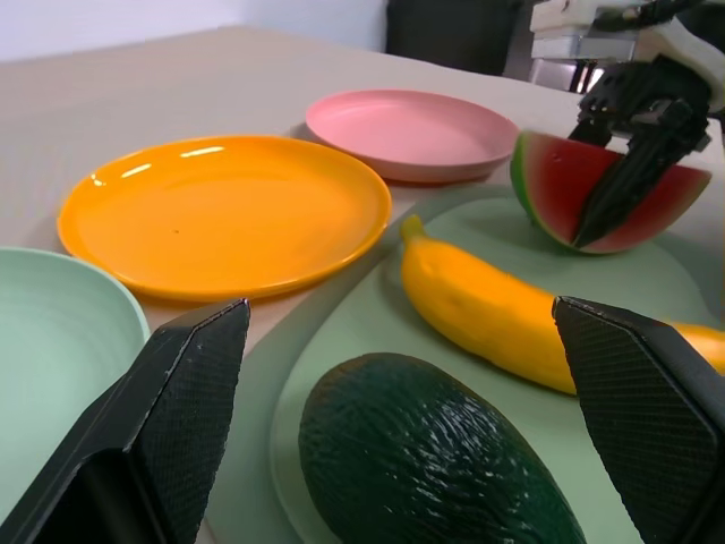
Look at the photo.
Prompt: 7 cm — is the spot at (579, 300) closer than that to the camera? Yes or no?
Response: no

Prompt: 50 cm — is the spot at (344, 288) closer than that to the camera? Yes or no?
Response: yes

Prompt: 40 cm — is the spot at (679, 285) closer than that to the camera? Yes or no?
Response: yes

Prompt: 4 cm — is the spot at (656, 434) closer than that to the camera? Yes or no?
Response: no

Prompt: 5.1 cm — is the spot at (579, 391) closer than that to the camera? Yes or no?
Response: no

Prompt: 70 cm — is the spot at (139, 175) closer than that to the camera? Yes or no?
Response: yes

